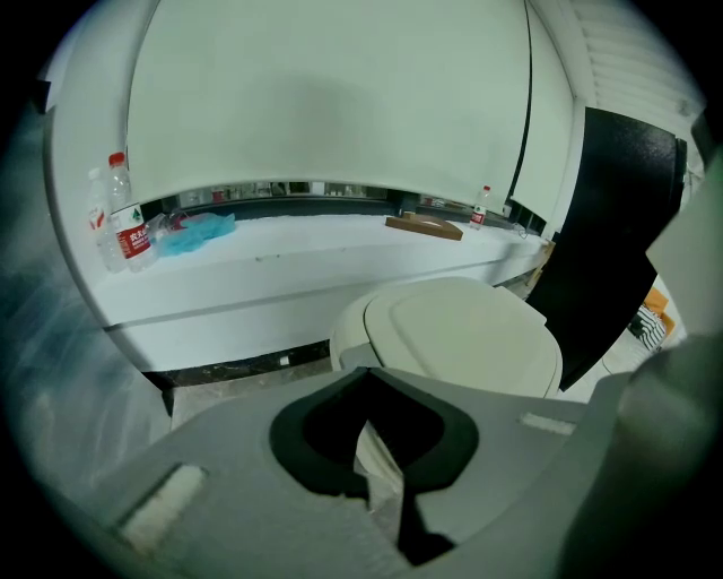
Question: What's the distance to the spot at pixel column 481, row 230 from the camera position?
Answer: 76.7 centimetres.

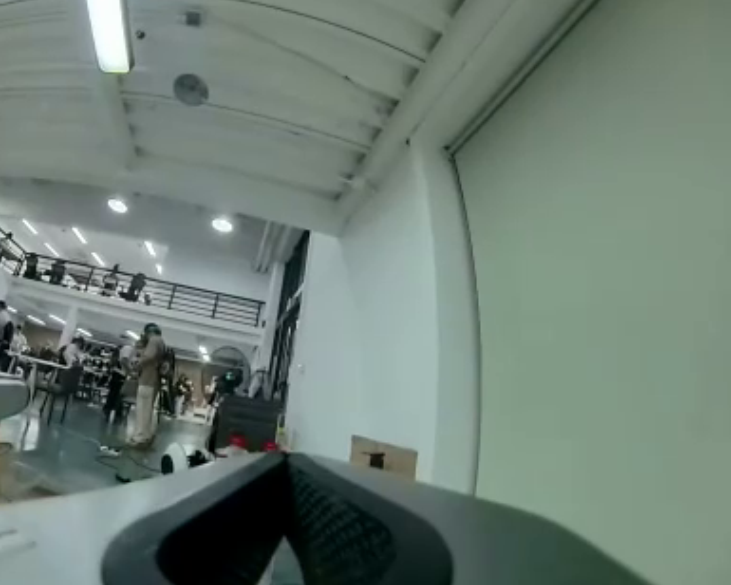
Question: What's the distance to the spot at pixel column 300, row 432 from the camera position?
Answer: 228.0 centimetres.

